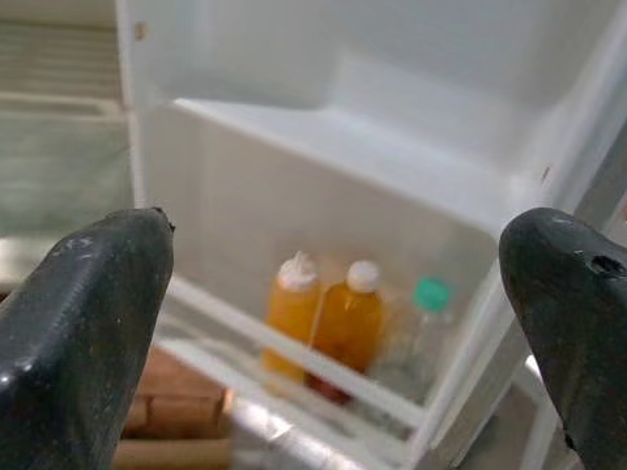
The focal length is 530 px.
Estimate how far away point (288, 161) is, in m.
0.478
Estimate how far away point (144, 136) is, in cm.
46.7
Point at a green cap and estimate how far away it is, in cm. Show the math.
Location: (430, 297)
Opposite edges: (416, 289), (448, 300)
Apparent size = √((448 − 416)² + (300 − 289)²) = 34 px
Real size ≈ 3.0 cm
Depth = focal length × real size ÷ apparent size = 530 × 3.0 ÷ 34 = 46.8 cm
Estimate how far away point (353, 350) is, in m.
0.539
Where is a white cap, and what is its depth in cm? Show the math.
Location: (363, 273)
Opposite edges: (346, 276), (379, 276)
Apparent size = 379 − 346 = 33 px
Real size ≈ 3.1 cm
Depth = focal length × real size ÷ apparent size = 530 × 3.1 ÷ 33 = 49.8 cm
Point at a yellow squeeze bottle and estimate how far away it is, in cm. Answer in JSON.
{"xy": [294, 294], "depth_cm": 52.8}
